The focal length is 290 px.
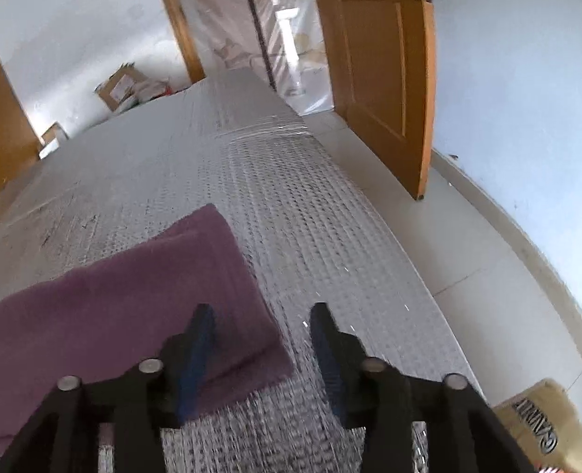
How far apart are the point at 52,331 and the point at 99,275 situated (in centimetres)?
5.6

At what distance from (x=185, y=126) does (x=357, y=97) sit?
4.198 feet

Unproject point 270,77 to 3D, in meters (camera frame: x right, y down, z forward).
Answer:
(-0.109, -0.992, 1.586)

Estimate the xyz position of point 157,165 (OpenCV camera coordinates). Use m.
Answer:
(-0.142, -0.077, 0.277)

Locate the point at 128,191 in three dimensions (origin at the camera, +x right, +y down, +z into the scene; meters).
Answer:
(-0.162, -0.046, 0.253)

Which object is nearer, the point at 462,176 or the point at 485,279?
the point at 485,279

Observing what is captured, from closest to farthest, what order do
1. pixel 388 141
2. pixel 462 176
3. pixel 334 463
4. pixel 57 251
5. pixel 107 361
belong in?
pixel 334 463
pixel 107 361
pixel 57 251
pixel 462 176
pixel 388 141

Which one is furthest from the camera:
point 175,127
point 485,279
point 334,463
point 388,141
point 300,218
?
point 388,141

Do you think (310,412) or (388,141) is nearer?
(310,412)

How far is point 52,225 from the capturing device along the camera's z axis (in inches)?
9.73

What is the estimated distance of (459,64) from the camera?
2.559 ft

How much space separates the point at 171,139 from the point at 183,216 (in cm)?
17.1

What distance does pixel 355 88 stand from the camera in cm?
134.1

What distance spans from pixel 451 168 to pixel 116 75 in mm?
1576

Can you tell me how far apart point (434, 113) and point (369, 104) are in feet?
1.561

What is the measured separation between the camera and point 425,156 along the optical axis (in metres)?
0.987

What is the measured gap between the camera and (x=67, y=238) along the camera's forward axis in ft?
0.726

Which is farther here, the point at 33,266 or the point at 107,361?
the point at 33,266

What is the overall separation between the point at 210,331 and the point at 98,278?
0.103 m

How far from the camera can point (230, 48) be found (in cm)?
137.7

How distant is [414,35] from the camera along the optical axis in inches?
27.34

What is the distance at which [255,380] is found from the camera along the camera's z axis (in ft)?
0.374

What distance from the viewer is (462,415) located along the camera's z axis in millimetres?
54
